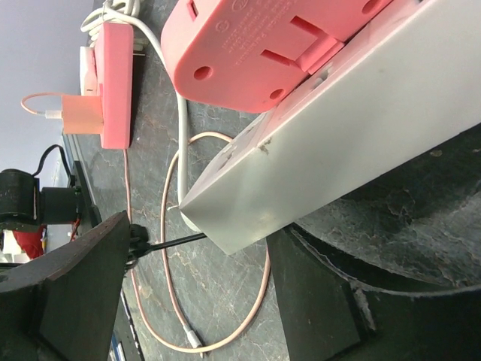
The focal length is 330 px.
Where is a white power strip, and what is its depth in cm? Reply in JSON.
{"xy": [422, 77], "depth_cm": 7.8}
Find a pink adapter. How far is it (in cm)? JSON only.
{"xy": [245, 47], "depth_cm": 9.1}
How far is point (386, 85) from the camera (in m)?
0.082
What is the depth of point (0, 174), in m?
0.478
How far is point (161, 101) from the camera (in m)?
0.316
